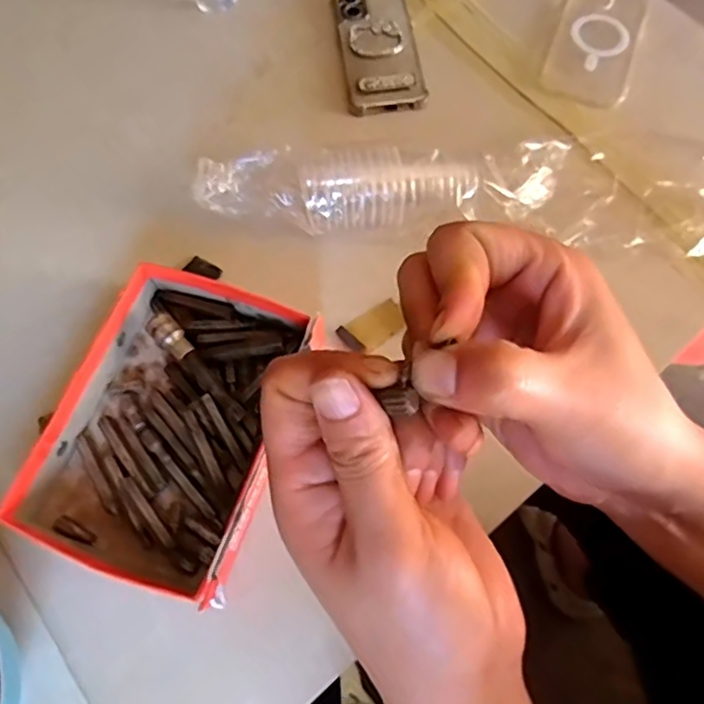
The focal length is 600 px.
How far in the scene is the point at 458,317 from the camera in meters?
0.190

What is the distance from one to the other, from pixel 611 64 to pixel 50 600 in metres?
0.662

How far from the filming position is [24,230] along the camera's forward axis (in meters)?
0.535

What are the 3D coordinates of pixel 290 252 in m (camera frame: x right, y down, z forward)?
(-0.054, -0.087, 0.524)

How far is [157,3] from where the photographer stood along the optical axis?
63.3cm

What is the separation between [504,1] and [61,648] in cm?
70.1

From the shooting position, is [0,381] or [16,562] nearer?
[16,562]

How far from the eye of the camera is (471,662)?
189 mm

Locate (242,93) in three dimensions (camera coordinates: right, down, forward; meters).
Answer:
(-0.108, -0.255, 0.586)

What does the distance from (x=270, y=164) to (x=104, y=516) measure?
30.1cm

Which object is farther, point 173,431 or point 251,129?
point 251,129

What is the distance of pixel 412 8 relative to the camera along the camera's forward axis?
2.005ft

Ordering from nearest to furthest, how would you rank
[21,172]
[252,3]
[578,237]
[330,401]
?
[330,401] → [578,237] → [21,172] → [252,3]

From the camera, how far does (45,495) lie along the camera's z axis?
1.453 feet

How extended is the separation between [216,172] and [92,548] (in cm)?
29.5

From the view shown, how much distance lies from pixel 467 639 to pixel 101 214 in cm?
48.7

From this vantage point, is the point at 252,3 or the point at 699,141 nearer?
the point at 699,141

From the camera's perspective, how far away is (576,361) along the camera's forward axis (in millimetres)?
189

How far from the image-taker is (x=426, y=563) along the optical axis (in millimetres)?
179

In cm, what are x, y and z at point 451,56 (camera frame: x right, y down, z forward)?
(9.8, -29.2, 58.6)

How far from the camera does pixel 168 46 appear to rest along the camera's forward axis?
2.023ft

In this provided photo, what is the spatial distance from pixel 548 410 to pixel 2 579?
1.370 feet

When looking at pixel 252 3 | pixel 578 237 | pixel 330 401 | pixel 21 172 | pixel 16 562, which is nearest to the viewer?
pixel 330 401
